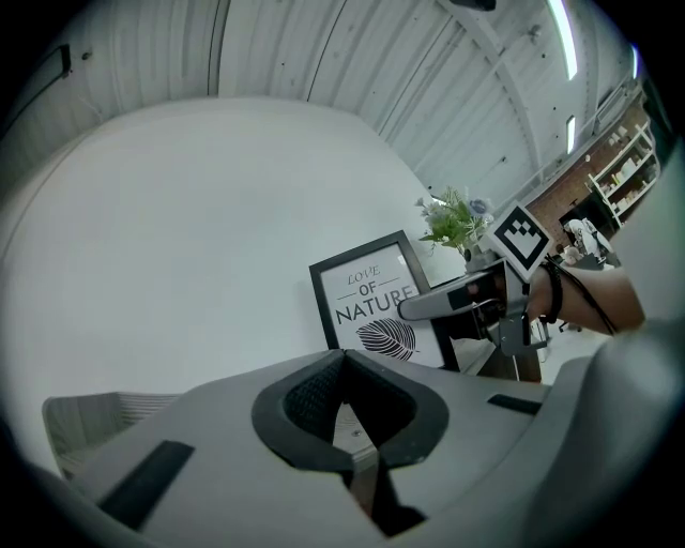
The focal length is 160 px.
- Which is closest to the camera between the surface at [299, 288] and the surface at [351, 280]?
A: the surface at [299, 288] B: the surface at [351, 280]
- B: the surface at [351, 280]
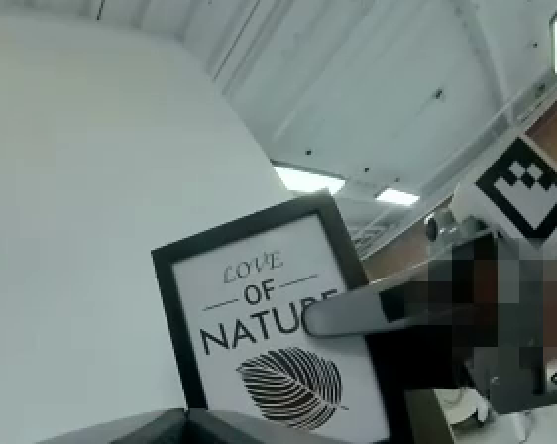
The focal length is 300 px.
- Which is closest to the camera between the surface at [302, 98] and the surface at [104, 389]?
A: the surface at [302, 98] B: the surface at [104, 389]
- B: the surface at [104, 389]
